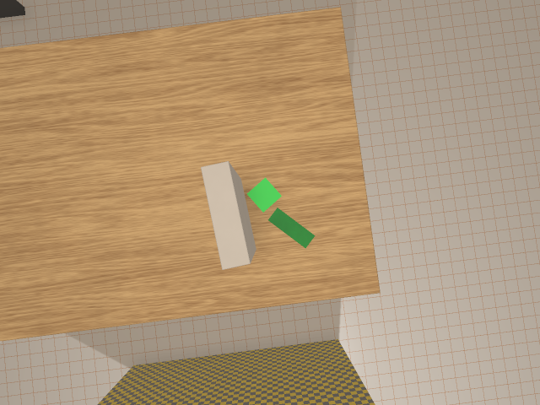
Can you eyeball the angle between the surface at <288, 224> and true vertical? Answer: 90°.
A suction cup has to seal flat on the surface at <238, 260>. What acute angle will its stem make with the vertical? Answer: 0°.
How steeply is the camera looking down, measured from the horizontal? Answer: 87°.
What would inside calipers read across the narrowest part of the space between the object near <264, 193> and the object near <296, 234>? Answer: 1 centimeter.
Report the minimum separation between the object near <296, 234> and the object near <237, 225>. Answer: 3 centimeters.
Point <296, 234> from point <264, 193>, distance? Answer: 10 centimeters.
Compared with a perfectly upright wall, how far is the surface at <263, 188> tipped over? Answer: 90°.
